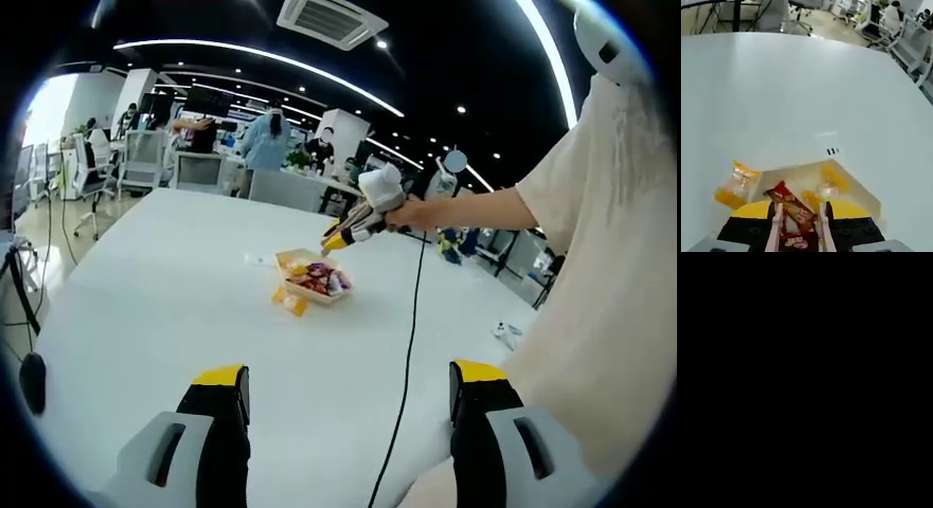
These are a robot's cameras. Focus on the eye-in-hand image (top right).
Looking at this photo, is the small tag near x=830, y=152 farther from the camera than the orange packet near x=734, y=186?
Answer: Yes.
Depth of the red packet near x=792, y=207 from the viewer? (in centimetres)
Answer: 21.9 centimetres.
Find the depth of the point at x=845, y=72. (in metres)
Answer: Roughly 0.513 metres.
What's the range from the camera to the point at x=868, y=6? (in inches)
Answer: Looks like 64.5 inches.
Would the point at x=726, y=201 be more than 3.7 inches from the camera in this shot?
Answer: Yes.
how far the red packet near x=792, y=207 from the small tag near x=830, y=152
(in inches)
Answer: It comes to 5.3 inches.
